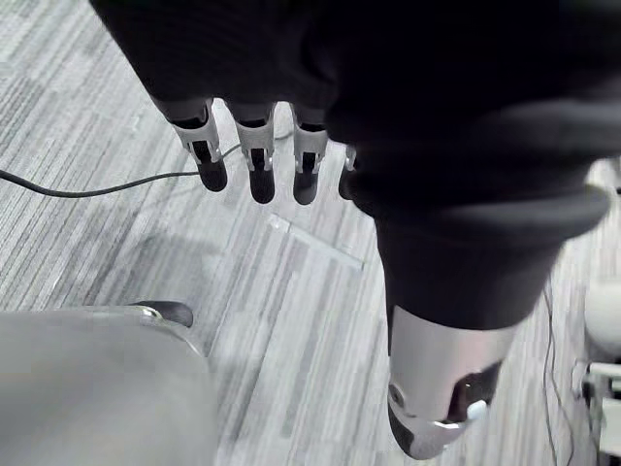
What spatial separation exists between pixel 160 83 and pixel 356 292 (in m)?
0.797

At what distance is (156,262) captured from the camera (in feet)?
1.902

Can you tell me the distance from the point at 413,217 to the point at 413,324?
0.024 m

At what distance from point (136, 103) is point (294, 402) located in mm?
734

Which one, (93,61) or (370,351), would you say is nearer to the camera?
(93,61)

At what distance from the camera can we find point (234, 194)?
2.216 ft

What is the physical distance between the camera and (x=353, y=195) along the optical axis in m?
0.060

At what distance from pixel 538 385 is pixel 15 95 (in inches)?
77.16

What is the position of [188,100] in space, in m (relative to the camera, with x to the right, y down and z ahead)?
(-0.031, -0.034, 0.071)

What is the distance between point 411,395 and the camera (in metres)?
0.099

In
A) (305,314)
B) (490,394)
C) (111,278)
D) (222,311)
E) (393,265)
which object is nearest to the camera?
(393,265)

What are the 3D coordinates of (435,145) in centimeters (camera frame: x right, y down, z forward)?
(1.9, -1.5, 4.7)

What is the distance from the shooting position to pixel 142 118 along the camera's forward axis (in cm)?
59.6

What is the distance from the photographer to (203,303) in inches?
24.17

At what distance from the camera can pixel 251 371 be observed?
649 millimetres

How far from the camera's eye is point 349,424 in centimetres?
76.7

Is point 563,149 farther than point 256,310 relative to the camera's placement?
No

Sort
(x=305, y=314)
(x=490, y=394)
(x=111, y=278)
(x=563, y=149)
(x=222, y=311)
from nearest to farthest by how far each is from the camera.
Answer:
(x=563, y=149) → (x=490, y=394) → (x=111, y=278) → (x=222, y=311) → (x=305, y=314)

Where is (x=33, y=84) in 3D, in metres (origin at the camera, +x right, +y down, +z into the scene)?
(-0.508, -0.281, 0.516)

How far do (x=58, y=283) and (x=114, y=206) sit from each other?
0.160 metres

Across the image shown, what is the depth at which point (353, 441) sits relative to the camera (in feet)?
2.522

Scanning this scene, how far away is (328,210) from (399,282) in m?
0.753

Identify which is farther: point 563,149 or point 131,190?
point 131,190
